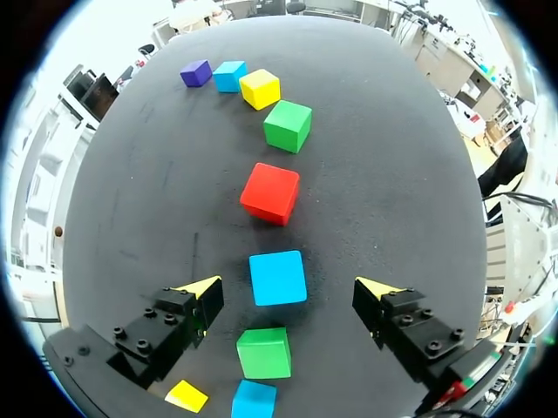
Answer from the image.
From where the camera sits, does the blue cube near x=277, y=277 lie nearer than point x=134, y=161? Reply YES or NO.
YES.
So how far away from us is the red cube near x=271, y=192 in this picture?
About 11.4 centimeters.
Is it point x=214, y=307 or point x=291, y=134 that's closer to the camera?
Point x=214, y=307.
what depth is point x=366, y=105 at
About 17.1 centimeters.
